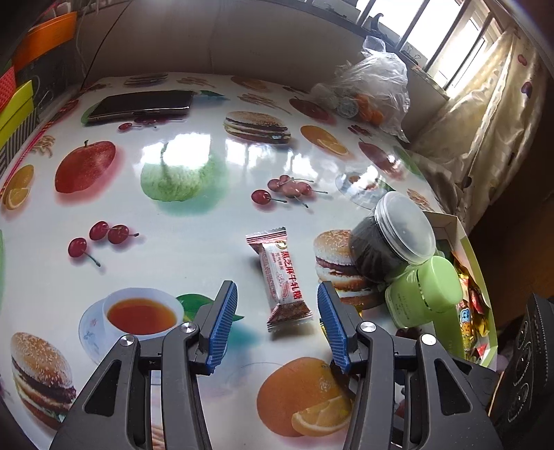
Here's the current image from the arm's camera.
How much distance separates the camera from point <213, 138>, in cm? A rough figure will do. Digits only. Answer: 22
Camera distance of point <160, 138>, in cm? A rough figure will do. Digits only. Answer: 20
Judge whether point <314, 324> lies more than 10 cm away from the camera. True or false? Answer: true
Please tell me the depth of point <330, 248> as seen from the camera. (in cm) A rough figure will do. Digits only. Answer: 19
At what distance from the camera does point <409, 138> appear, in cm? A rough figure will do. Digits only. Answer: 60
